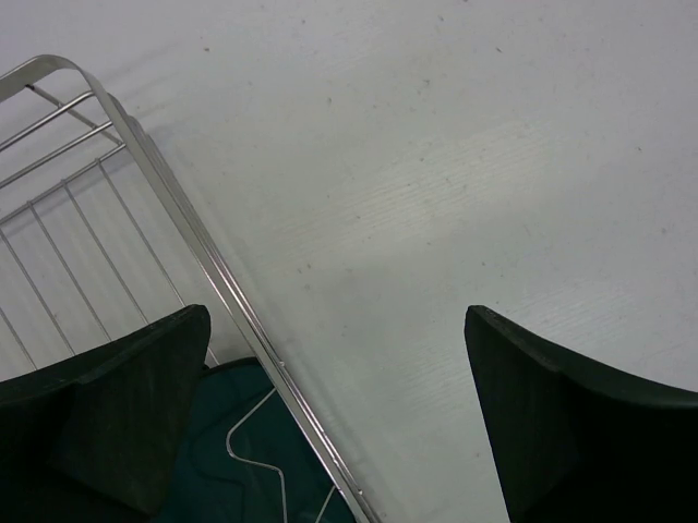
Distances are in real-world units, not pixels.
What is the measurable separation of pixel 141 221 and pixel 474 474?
0.311 m

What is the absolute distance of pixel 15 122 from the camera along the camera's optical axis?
0.310 m

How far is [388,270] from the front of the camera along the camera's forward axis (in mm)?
312

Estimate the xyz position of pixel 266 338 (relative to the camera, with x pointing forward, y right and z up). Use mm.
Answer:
(314, -63, -52)

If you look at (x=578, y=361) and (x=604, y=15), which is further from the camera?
(x=604, y=15)

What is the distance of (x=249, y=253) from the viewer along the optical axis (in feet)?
1.026

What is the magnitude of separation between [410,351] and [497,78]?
20.8cm

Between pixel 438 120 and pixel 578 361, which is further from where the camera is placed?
pixel 438 120

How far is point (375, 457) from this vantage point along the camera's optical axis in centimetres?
31.6

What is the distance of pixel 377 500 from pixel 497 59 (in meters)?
0.338

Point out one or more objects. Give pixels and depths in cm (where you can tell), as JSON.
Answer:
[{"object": "wavy divider wire", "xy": [256, 463]}, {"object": "teal plate", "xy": [218, 458], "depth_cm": 30.7}]

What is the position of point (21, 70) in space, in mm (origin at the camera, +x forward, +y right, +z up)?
(200, -157, 94)

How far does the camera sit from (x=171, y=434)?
121 millimetres

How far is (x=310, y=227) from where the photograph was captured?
1.023 ft

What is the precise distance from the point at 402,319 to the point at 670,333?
0.198m

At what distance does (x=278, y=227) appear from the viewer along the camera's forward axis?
31.2cm

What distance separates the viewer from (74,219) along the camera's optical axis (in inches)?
12.29

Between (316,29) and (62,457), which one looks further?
(316,29)
